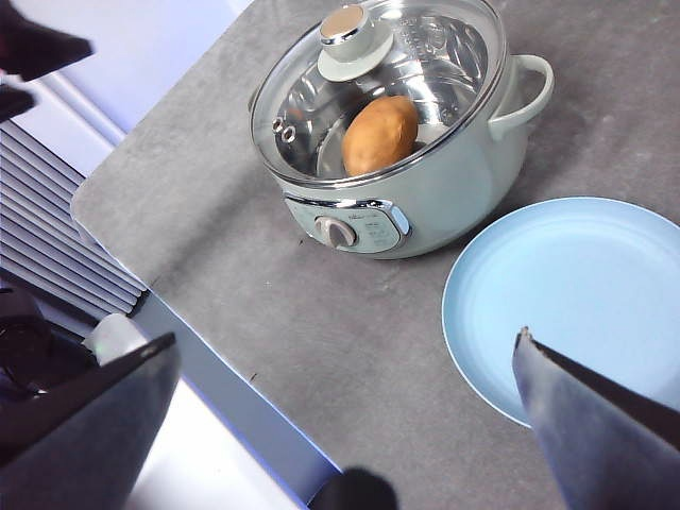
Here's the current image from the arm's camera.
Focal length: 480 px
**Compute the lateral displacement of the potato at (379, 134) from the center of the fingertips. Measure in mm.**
right 30

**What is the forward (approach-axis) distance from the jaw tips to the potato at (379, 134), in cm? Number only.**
33.6

